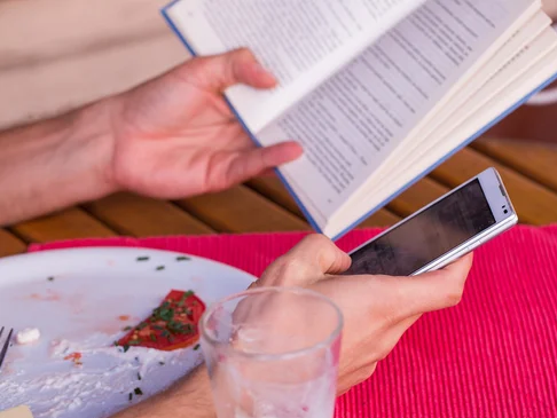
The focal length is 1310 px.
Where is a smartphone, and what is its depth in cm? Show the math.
Location: (439, 230)
Opposite edges: (347, 274), (508, 196)
Span in the image = sqrt((508 - 347)**2 + (274 - 196)**2) = 179 px
Actual span ~ 10.2 cm
Depth = focal length * actual span / span in the image = 1310 * 10.2 / 179 = 74.6 cm
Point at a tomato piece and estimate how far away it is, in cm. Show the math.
Location: (169, 324)
Opposite edges: (124, 349), (204, 304)
Span in the image = sqrt((204 - 124)**2 + (349 - 304)**2) = 92 px
Actual span ~ 5.3 cm
Depth = focal length * actual span / span in the image = 1310 * 5.3 / 92 = 75.5 cm
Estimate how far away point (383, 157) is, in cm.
84.0
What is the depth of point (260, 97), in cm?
92.3
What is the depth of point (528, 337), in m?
0.77
